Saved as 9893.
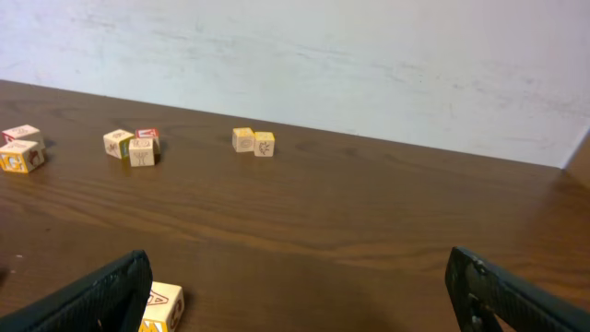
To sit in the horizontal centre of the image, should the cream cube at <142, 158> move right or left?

Right.

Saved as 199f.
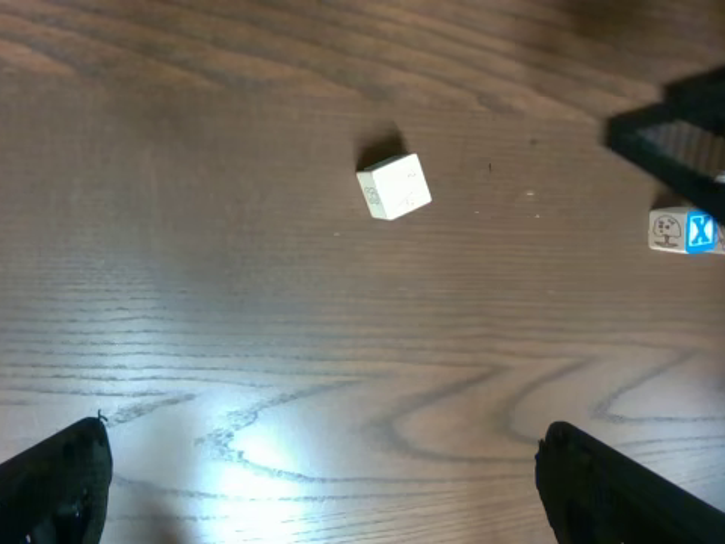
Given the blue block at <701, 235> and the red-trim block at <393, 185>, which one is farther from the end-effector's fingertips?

The blue block.

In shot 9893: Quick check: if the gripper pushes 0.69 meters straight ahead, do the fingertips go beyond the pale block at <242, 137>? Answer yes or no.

Yes.

